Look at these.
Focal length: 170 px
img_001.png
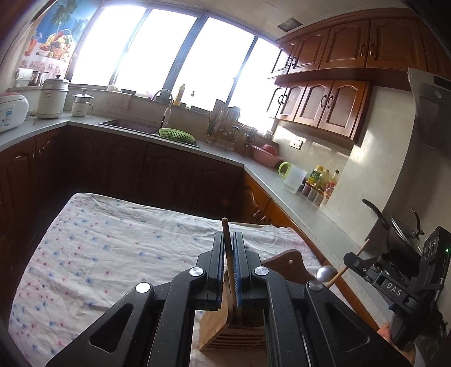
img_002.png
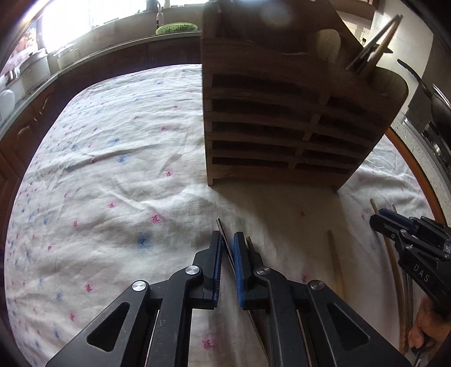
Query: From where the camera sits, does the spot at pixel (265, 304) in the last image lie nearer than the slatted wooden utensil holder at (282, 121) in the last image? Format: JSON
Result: {"estimate": true}
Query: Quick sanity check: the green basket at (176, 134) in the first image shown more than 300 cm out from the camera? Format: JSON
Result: {"estimate": false}
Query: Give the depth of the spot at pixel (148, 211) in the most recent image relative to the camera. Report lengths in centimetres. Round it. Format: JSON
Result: {"estimate_cm": 14}
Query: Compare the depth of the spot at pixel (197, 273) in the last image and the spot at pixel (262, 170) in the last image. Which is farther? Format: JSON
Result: {"estimate": "spot at pixel (262, 170) in the last image"}
